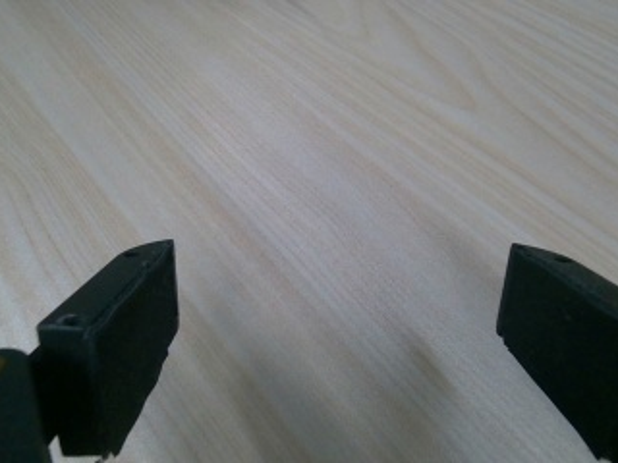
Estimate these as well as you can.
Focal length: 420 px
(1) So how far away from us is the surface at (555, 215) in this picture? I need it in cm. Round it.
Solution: 15 centimeters
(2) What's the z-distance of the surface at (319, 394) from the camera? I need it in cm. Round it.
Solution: 12 centimeters
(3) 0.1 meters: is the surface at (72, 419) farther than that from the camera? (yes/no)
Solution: no
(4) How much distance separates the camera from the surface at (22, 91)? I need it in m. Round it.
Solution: 0.16 meters
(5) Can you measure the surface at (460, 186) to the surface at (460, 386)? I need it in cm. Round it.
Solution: 7 centimeters
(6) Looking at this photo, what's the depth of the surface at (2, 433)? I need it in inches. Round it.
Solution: 2 inches
